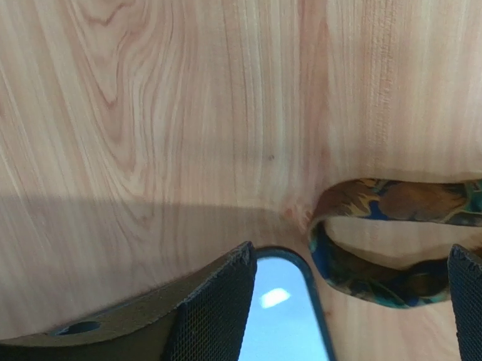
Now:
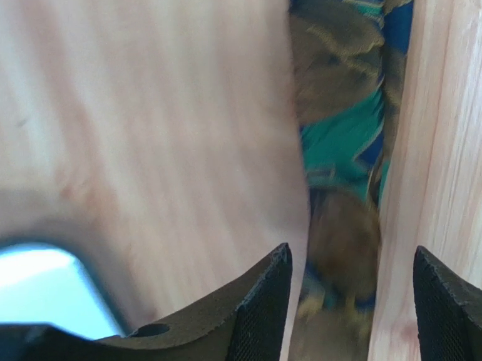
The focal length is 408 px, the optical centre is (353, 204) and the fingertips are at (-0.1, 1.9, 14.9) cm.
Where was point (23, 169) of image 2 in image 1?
[259, 192]
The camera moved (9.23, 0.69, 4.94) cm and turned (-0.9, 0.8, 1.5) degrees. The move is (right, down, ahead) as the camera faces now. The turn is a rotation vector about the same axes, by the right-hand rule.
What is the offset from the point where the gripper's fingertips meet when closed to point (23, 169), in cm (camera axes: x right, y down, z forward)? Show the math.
In image 1: (259, 192)
Lens distortion: small
With the camera's turn undone = (259, 192) rotated by (0.9, -0.8, -1.5) degrees = (253, 188)
Shift in x = 253 - 23 = 230 px
Pixels from centre = 253 - 353 = -100 px
Depth = (focal length * move right - pixels from centre * move ahead) / shift = (408 * 9.23 - (-100) * 4.94) / 230 = (3765.84 - (-494)) / 230 = 4259.84 / 230 = 18.5 cm
Right of the camera ~ -15.2 cm
Down from the camera ~ -1.6 cm
Offset = (right, down, depth) - fingertips = (-15.2, -1.6, 18.5) - (-0.1, 1.9, 14.9) = (-15.1, -3.5, 3.6) cm
If I closed now, would that point be between the fingertips? no
